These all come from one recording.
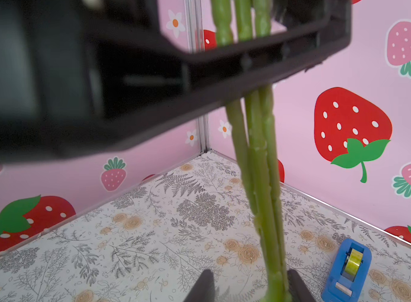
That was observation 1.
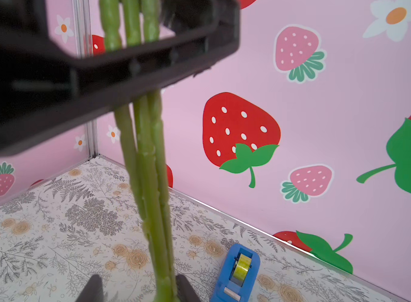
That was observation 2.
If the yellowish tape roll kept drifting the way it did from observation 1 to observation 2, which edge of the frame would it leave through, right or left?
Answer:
Left
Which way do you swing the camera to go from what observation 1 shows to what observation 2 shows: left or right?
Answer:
Right
